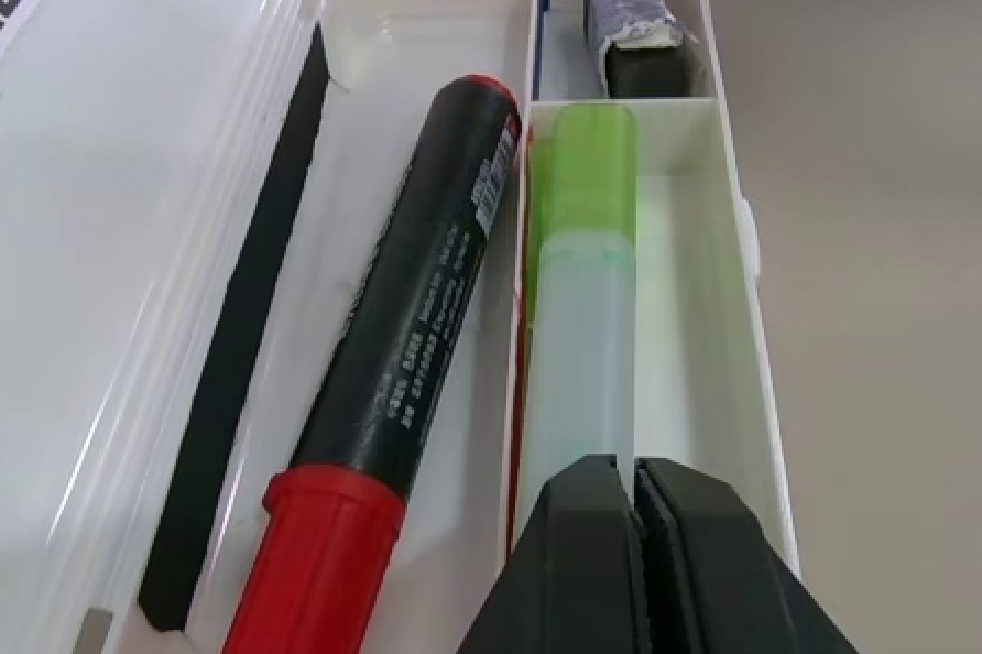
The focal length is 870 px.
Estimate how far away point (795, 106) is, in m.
0.196
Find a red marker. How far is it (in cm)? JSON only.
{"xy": [382, 397], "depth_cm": 13.0}
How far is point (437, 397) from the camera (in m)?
0.140
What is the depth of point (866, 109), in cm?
19.5
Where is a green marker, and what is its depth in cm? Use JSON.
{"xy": [586, 327], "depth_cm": 13.2}
